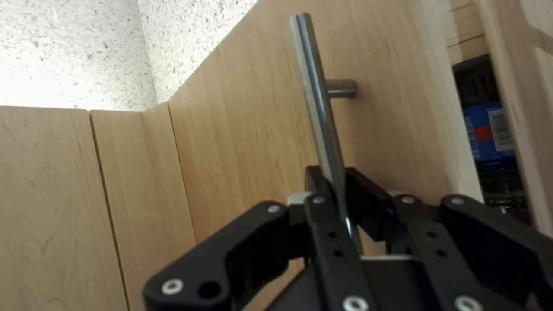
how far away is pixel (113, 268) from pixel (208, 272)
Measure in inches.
14.2in.

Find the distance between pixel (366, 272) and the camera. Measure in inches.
3.2in.

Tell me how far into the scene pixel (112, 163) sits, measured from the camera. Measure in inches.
16.2in.

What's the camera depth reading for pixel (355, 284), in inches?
3.0in.

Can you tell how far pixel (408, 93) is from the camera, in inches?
5.9in.

